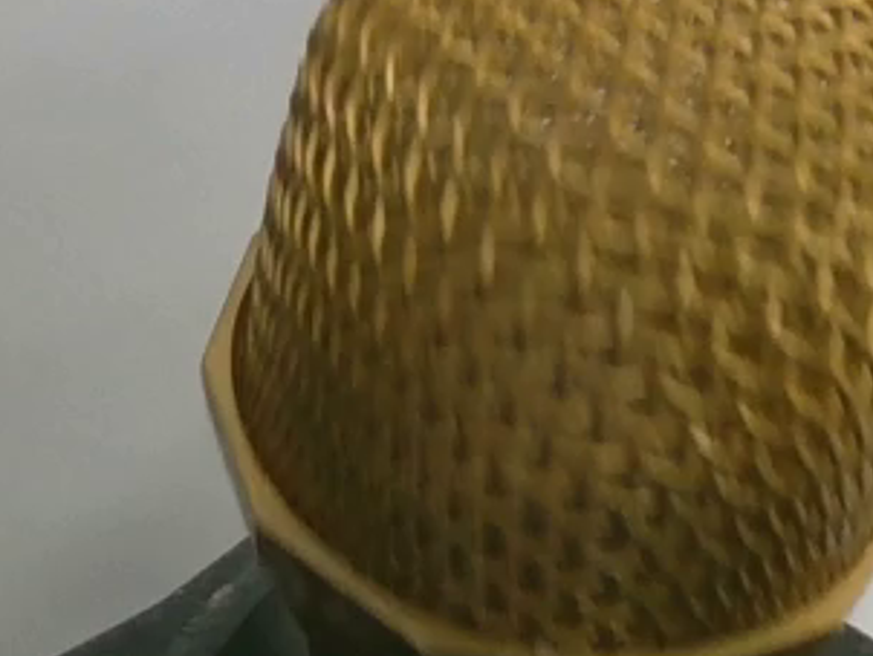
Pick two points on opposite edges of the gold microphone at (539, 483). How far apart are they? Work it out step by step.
Physical size ≈ 5.1 cm
Endpoints: (205, 375), (862, 588)
Apparent size = √((862 - 205)² + (588 - 375)²) = 691 px
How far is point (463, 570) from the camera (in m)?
0.082
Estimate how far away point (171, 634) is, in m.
0.101
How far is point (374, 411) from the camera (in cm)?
8.2
